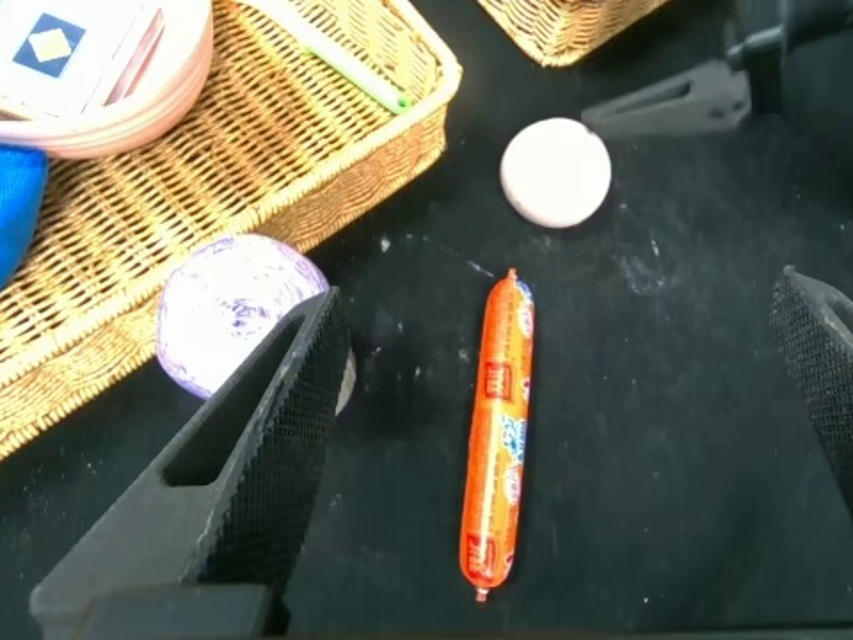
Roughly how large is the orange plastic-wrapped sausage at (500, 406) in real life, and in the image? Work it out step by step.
Real size ≈ 17.8 cm
Edge pixels: (482, 601), (514, 271)
Size in pixels = √((514 - 482)² + (601 - 271)²) = 332 px
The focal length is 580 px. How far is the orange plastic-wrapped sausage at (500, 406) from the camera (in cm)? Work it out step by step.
Distance = focal length × real size / size in pixels = 580 × 17.8 / 332 = 31.1 cm
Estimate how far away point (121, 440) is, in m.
0.29
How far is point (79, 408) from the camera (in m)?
0.29
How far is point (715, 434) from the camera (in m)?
0.36
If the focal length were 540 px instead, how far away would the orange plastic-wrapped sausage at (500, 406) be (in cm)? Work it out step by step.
Distance = focal length × real size / size in pixels = 540 × 17.8 / 332 = 29.0 cm
